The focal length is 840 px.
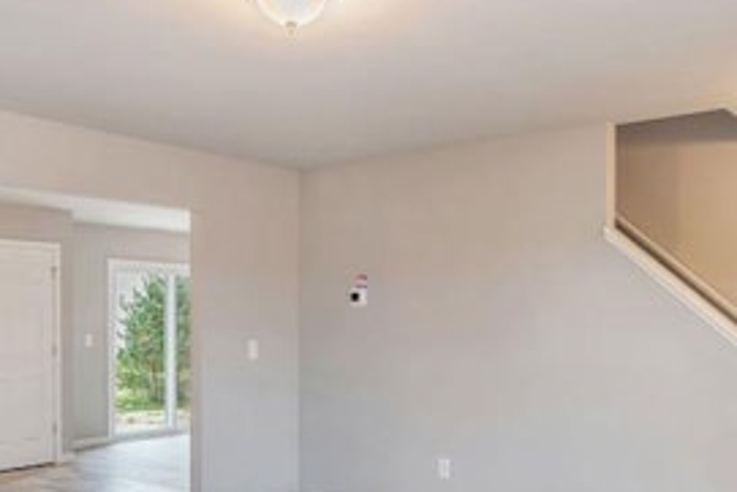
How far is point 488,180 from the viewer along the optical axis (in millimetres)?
5222

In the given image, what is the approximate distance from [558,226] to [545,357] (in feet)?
2.50

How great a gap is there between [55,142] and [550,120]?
8.93ft

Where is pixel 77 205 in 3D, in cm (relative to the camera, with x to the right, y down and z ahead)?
(-272, -36, 781)

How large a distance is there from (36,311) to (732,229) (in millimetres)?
5987

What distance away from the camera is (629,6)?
10.0ft

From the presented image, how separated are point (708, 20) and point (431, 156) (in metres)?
2.45

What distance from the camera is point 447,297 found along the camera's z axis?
532cm

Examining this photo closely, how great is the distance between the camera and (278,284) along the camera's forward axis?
593 centimetres

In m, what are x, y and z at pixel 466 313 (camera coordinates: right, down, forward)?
(0.61, 0.44, 5.23)

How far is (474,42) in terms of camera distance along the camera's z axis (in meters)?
3.40

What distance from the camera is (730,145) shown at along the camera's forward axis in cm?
543

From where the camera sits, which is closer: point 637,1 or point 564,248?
point 637,1

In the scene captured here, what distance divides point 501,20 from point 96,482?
546cm

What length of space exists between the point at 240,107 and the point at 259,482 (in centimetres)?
266

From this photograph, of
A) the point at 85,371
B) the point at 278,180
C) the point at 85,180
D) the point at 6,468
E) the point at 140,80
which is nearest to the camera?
the point at 140,80

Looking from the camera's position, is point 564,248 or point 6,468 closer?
point 564,248

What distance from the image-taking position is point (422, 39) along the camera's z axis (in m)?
3.37

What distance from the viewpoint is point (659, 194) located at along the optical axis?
5682 mm

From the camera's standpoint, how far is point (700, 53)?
11.7ft

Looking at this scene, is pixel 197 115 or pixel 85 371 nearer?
pixel 197 115

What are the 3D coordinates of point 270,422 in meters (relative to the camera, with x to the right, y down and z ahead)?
(-0.69, 1.25, 5.76)

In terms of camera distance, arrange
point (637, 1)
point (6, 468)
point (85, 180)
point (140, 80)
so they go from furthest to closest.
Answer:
point (6, 468), point (85, 180), point (140, 80), point (637, 1)
